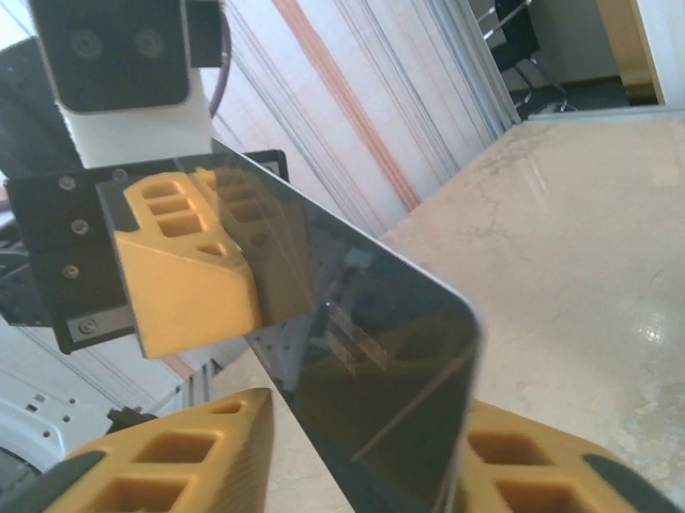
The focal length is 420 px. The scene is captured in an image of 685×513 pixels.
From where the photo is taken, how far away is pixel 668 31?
1.858 feet

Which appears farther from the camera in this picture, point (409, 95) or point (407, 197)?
point (407, 197)

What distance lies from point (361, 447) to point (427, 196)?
78.8 centimetres

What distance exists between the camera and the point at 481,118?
0.810m

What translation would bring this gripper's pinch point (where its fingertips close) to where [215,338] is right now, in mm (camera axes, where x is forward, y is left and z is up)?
(7, 30, 14)

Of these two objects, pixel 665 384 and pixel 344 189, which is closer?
pixel 665 384

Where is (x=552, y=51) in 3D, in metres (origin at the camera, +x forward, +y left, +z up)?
(2.666, -1.358, 1.291)

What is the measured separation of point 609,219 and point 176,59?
0.465 metres

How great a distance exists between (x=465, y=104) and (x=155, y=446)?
0.833 m

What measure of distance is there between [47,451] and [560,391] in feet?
1.434

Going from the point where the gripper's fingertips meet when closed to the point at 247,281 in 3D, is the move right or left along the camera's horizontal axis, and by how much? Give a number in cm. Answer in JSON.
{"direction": "left", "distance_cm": 2.2}

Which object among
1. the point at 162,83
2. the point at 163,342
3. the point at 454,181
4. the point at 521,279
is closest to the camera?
the point at 163,342

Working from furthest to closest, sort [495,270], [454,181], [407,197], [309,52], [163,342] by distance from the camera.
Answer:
[407,197] > [454,181] > [309,52] > [495,270] > [163,342]

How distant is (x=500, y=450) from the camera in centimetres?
7.3

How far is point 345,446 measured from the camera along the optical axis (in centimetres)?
7.5

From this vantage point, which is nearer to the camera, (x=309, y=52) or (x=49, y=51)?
(x=49, y=51)

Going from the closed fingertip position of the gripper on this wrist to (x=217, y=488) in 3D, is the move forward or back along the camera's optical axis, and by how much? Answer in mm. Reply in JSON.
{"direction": "back", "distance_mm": 37}

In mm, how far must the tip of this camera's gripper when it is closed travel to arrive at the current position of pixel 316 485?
368

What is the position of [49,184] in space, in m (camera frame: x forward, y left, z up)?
(0.134, 0.093, 0.022)

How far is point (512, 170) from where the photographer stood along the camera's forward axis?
65.7 cm

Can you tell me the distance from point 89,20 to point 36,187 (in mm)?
54

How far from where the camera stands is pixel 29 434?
36.2cm

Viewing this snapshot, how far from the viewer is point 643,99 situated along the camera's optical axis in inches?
25.96

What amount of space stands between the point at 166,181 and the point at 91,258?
0.148ft

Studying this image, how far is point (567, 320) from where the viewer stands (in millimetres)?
385

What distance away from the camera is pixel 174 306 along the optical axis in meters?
0.101

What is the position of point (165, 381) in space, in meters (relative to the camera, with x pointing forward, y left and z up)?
(0.750, 0.312, -0.227)
